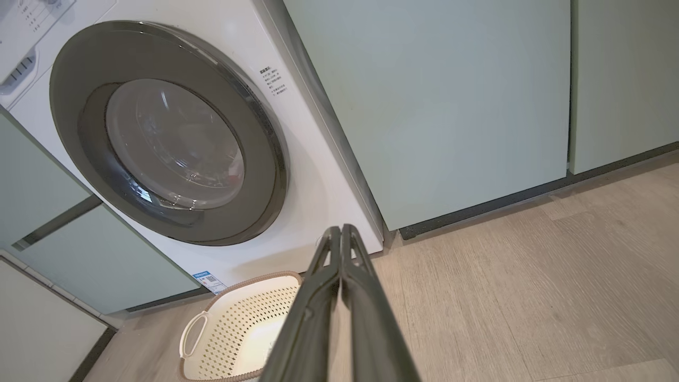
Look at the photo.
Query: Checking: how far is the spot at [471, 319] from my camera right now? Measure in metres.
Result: 0.494m
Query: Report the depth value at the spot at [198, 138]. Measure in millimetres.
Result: 541mm
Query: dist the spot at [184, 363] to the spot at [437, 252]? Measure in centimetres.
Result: 62.8cm
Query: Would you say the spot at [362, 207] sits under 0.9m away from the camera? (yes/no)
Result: Yes
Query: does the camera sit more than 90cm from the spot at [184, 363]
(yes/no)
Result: No
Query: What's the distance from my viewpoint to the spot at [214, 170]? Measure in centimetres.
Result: 58.6cm
